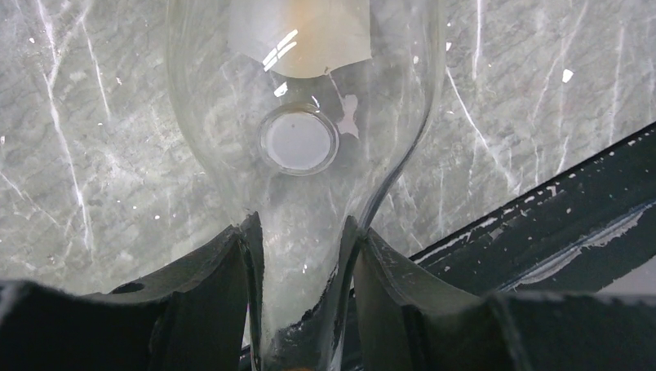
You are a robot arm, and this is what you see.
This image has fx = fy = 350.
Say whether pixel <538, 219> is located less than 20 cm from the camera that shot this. No
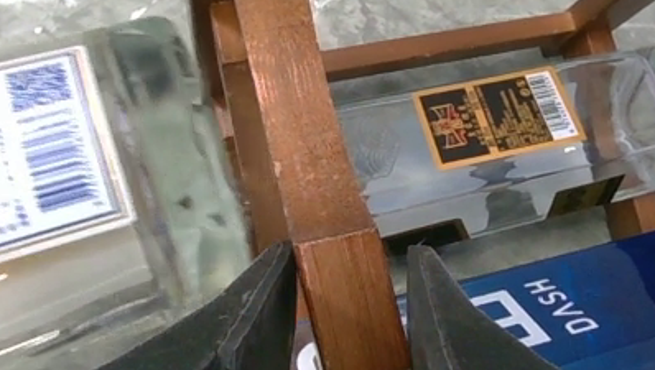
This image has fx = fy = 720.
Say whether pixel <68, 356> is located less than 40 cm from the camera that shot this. Yes
